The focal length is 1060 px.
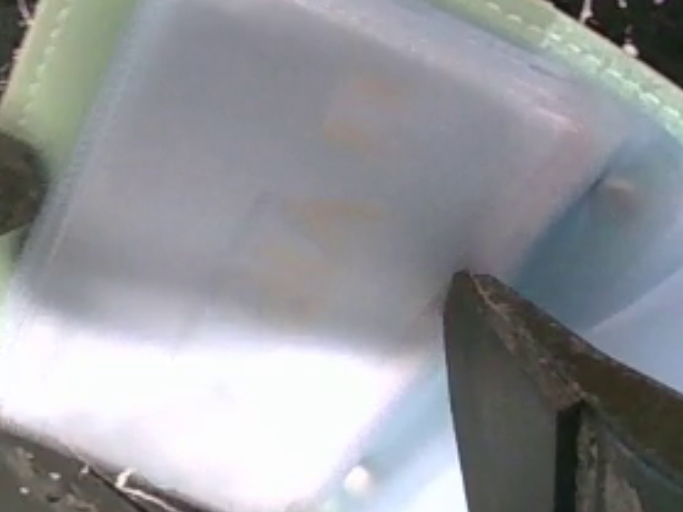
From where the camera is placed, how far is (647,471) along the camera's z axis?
0.258 ft

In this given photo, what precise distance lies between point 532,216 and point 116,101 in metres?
0.058

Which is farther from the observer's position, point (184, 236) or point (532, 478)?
point (184, 236)

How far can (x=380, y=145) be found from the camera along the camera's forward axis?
14.0 centimetres

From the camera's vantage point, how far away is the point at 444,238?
14.8cm

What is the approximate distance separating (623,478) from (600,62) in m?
0.068

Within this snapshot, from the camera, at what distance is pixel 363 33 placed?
0.130 m

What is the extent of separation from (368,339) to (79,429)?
0.170 feet

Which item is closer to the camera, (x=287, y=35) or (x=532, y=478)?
(x=532, y=478)

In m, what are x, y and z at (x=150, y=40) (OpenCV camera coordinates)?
(-0.024, -0.027, 0.130)

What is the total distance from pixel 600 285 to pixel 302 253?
0.041 meters

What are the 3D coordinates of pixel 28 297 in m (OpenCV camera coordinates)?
(-0.047, 0.006, 0.157)

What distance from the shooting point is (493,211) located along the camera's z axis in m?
0.145

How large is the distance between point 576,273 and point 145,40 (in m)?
0.067

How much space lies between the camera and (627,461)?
0.082 metres

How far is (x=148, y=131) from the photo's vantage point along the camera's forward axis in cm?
13.8

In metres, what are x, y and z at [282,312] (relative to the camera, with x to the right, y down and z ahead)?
(-0.009, 0.008, 0.157)

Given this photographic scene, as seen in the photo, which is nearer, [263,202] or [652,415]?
[652,415]

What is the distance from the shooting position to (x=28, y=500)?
0.797ft

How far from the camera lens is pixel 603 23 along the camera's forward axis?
0.447ft
